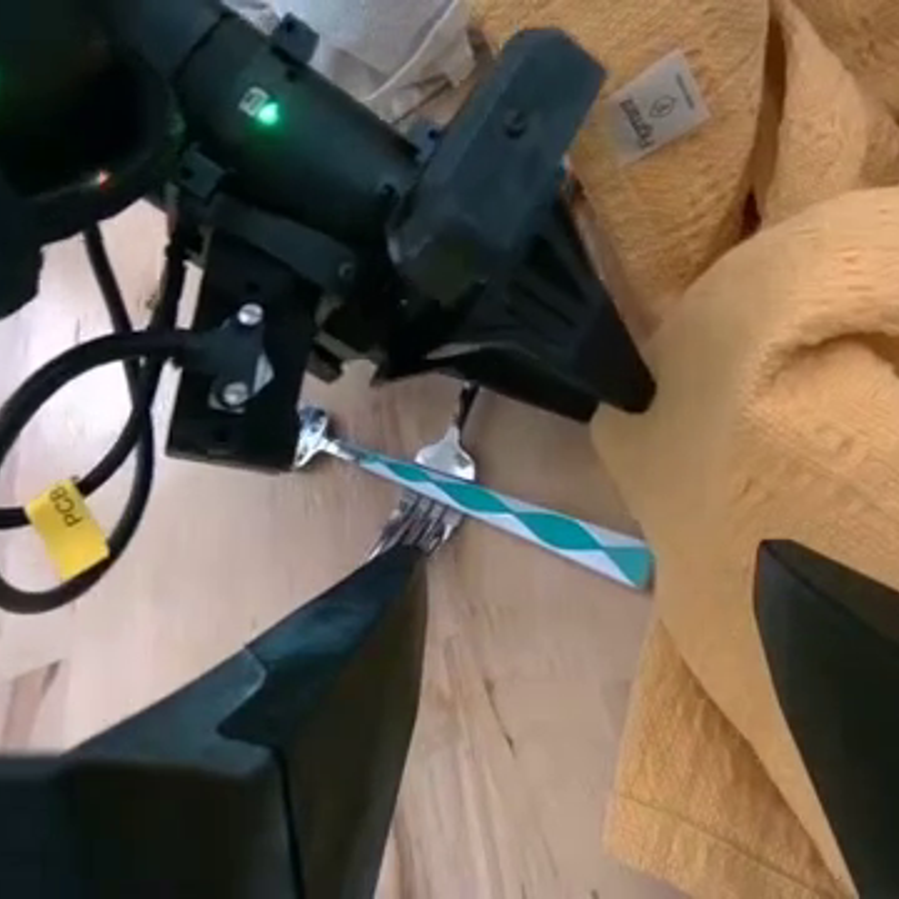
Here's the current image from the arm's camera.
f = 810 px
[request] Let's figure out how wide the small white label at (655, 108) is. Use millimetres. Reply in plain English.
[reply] A grasp on the small white label at (655, 108) requires a jaw opening of about 27 millimetres.
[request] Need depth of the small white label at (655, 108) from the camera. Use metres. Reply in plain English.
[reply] Seen from the camera, the small white label at (655, 108) lies at a depth of 0.243 metres.
